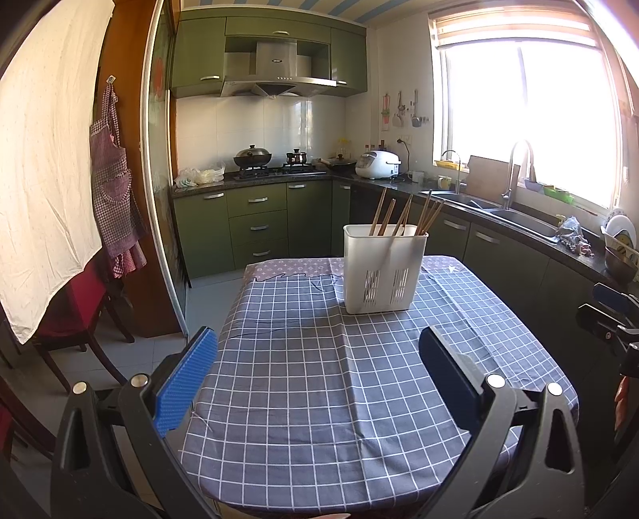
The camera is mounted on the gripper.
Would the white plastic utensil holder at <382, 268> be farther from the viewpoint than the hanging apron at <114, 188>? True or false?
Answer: false
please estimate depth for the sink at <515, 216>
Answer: I'd estimate 99.2 centimeters.
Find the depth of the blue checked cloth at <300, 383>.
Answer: About 31.5 centimeters.
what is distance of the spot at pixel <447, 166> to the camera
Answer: Somewhere near 149.3 centimeters.
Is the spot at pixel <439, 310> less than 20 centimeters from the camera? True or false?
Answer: false
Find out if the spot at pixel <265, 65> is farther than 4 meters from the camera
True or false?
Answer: false
